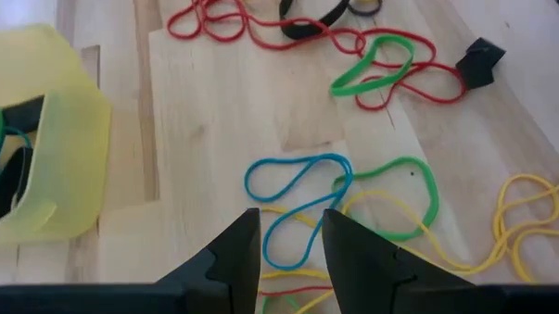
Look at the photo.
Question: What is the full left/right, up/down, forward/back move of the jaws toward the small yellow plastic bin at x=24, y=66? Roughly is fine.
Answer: Left: 17 cm, up: 5 cm and forward: 12 cm

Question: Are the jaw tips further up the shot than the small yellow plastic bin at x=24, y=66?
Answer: No

